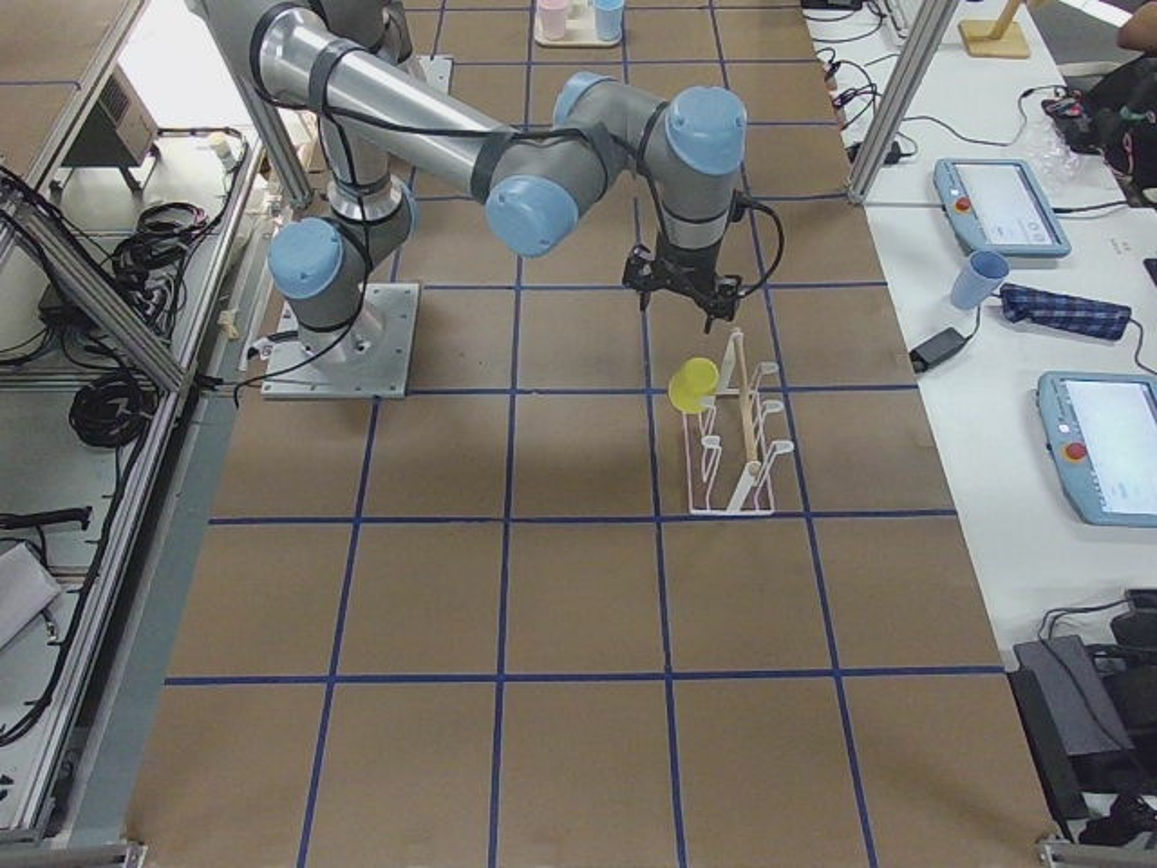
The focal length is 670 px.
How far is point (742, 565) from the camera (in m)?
1.023
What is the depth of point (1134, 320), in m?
1.333
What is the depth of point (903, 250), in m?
1.447
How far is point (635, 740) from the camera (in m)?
0.906
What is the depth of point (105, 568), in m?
1.696
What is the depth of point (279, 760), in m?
0.896
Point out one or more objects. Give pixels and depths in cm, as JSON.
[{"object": "blue cup on desk", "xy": [980, 273], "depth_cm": 129.8}, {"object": "black power adapter", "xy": [944, 342], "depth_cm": 129.6}, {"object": "aluminium frame post", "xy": [881, 141], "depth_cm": 127.3}, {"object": "wooden stand on desk", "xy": [1000, 38], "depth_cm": 179.5}]
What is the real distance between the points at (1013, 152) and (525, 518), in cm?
147.2
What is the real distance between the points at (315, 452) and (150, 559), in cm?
111.2
